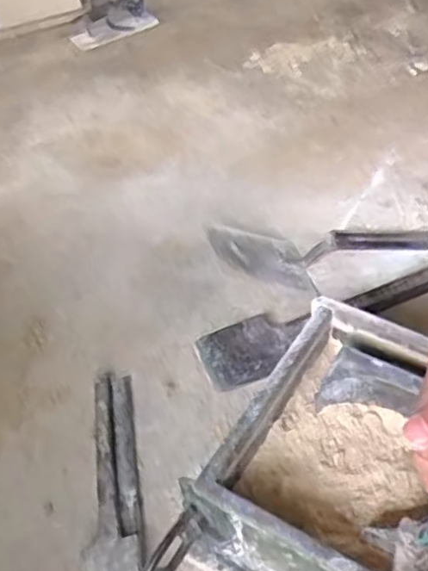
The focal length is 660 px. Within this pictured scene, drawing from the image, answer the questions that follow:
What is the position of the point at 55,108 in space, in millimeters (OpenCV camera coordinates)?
(-282, -314, 1207)

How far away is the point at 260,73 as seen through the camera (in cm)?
123.3

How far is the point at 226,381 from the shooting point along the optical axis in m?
0.716

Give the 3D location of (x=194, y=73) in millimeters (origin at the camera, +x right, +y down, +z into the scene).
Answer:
(-35, -385, 1222)

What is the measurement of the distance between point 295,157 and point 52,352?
46.9 cm

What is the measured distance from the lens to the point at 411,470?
1.743 feet

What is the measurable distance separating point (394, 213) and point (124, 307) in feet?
1.252

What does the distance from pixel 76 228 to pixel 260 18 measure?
0.748m

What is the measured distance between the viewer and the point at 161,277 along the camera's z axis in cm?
87.1

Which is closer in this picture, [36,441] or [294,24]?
[36,441]

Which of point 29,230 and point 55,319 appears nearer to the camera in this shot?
point 55,319

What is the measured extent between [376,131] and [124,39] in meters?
0.623

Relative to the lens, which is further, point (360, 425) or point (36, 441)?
point (36, 441)

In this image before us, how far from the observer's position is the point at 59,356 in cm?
81.0

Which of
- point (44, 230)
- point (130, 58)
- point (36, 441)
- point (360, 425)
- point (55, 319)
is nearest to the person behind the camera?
point (360, 425)

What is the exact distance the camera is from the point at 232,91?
1.173 meters

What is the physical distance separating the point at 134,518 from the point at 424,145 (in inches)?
27.80

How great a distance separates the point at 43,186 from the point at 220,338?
1.512ft

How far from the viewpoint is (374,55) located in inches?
49.98

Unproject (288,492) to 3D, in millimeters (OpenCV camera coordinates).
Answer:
(63, 173, 545)

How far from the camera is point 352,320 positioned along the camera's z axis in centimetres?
60.9

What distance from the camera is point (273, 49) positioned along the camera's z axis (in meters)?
1.289

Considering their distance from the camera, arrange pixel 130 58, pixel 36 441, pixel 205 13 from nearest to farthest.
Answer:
1. pixel 36 441
2. pixel 130 58
3. pixel 205 13
